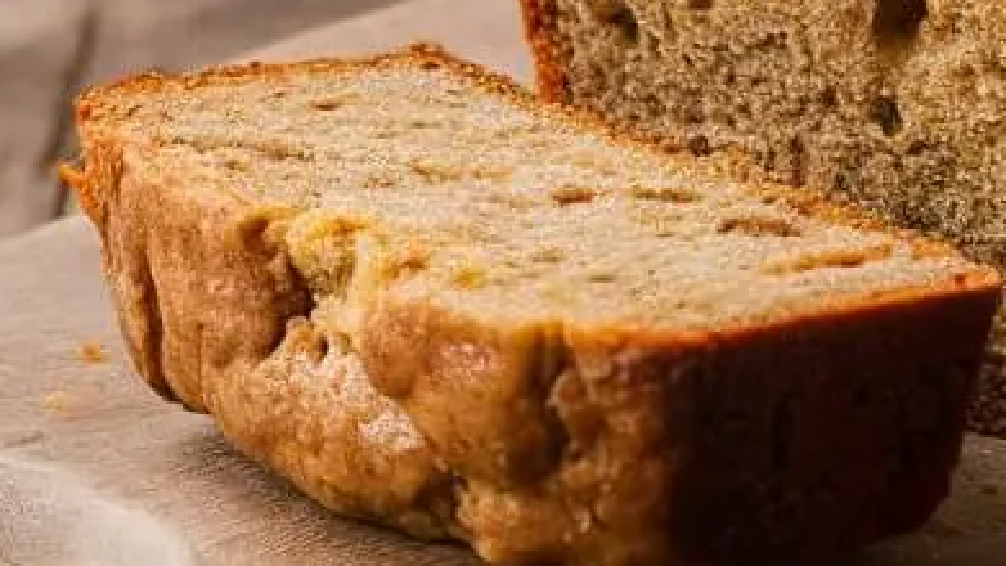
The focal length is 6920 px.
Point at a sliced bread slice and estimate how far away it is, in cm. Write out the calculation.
Position in the image: (526, 322)
Edge pixels: (68, 173), (960, 443)
Apparent span = sqrt((960 - 68)^2 + (443 - 173)^2) = 932 px
Actual span ≈ 10.2 cm
Distance from the camera = focal length * actual span / apparent span = 6920 * 10.2 / 932 = 75.7 cm
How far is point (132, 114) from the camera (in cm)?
81.5
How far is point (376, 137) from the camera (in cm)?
81.4
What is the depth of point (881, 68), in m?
0.814
